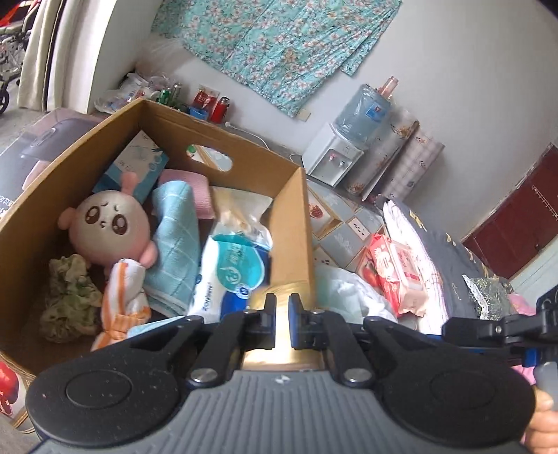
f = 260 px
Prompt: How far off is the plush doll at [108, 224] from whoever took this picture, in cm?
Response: 21.5 cm.

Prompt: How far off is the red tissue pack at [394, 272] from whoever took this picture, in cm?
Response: 49.7 cm.

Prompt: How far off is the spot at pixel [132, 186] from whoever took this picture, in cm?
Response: 27.1 cm.

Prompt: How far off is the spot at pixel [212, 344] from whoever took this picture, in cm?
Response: 7.7 cm.

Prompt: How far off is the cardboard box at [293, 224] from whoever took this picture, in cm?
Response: 33.7 cm.

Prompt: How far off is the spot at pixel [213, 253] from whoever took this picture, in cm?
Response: 28.3 cm.

